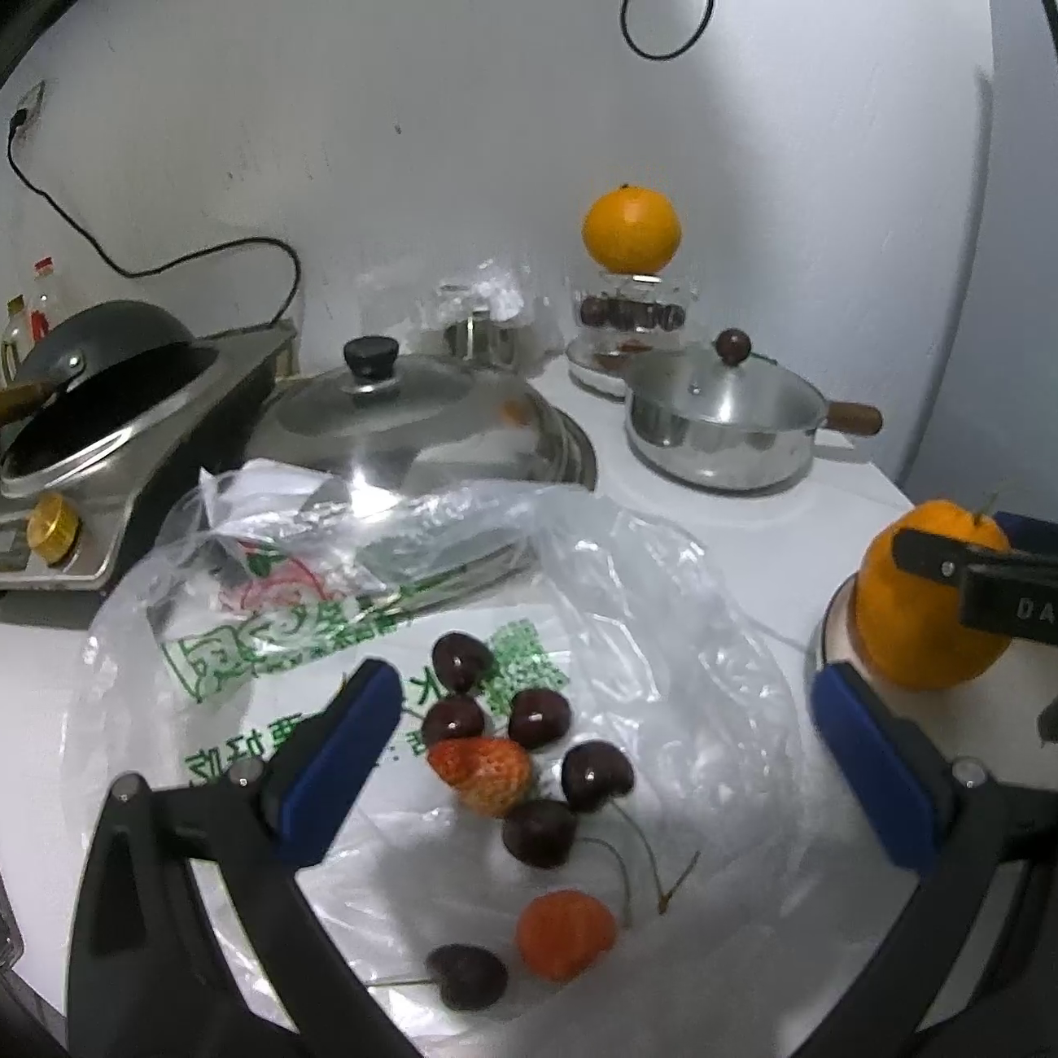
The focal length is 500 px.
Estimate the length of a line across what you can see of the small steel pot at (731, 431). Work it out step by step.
Real size ≈ 16.3 cm
Opposite edges: (631, 362), (810, 463)
Size in pixels = √((810 - 631)² + (463 - 362)²) = 206 px
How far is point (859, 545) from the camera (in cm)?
33.1
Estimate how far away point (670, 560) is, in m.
0.21
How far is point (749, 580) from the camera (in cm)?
29.6
